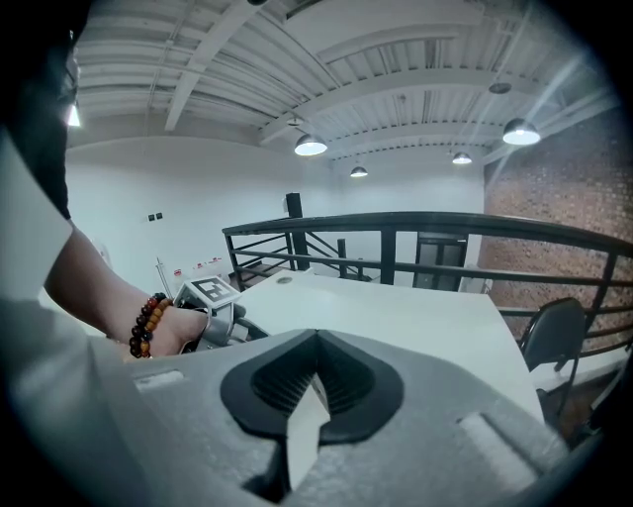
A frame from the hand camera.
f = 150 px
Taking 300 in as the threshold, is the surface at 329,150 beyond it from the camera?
no
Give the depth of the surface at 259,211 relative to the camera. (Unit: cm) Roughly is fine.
327 cm
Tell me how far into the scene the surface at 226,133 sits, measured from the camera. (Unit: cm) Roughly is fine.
217 cm
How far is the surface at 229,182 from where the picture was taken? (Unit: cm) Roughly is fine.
256 cm
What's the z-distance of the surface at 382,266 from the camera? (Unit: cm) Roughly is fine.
63 cm
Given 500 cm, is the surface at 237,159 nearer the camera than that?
yes
